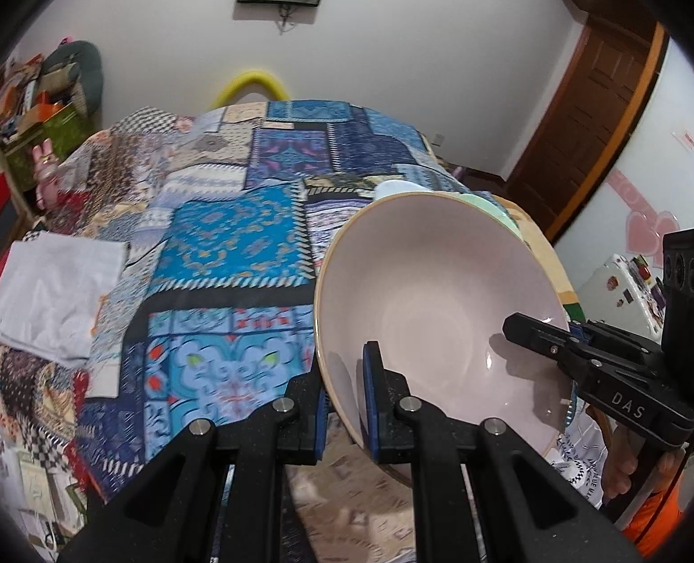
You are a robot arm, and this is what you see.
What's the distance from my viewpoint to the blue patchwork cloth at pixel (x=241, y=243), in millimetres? 327 mm or so.
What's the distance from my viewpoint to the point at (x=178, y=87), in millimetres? 967 mm or so.
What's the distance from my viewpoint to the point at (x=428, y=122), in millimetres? 1585 mm or so.
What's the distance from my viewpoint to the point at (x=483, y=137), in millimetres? 1756 mm or so.
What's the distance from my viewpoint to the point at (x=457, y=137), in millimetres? 1734 mm or so.
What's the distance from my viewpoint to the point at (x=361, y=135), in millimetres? 678 mm or so.
